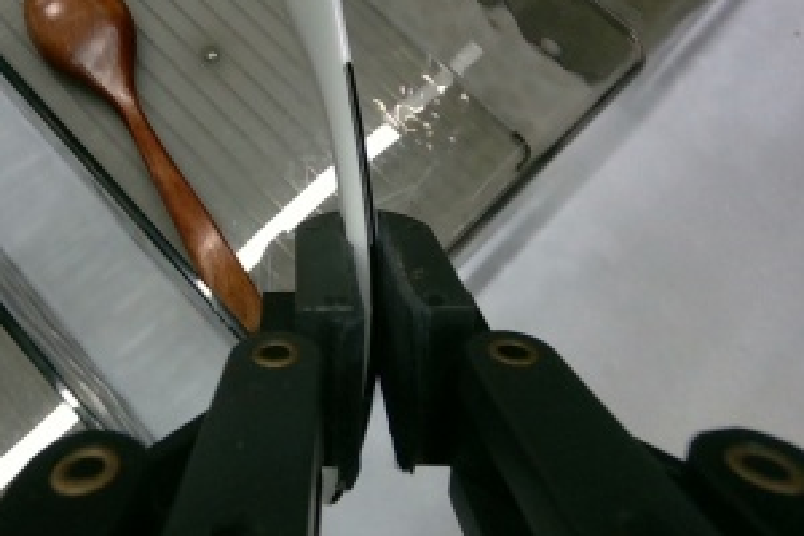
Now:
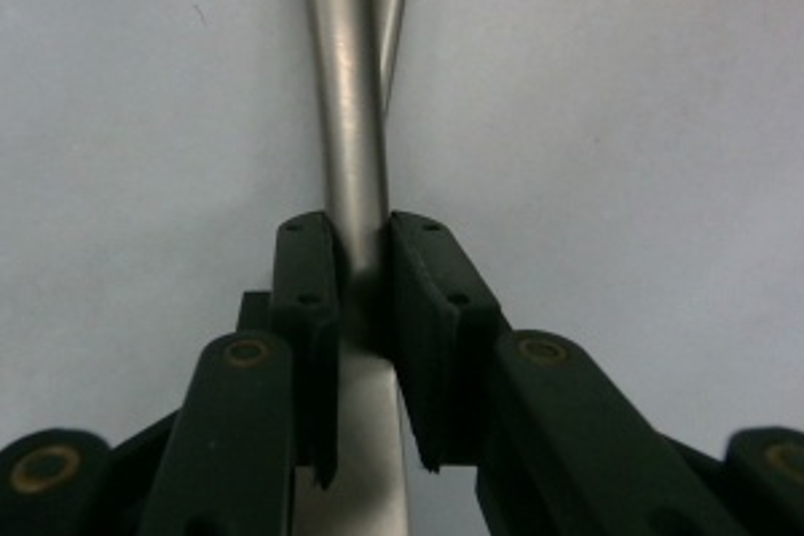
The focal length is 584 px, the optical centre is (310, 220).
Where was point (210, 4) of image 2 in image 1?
out of view
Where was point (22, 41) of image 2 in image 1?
out of view
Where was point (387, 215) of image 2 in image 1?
on the gripper
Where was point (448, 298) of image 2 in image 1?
on the gripper
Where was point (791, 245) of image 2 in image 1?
out of view
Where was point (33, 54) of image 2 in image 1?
out of view
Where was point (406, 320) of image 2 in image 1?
on the gripper
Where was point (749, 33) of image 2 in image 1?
out of view
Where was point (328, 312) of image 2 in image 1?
on the gripper
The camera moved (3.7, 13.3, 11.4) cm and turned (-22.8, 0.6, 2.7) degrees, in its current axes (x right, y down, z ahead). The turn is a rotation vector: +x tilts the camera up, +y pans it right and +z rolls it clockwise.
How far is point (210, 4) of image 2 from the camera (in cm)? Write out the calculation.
Same point in image 1: out of view, so can't triangulate
Depth by eye ≈ 11.4 cm
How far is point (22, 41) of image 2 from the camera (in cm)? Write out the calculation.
Same point in image 1: out of view, so can't triangulate
Depth by eye ≈ 11.1 cm
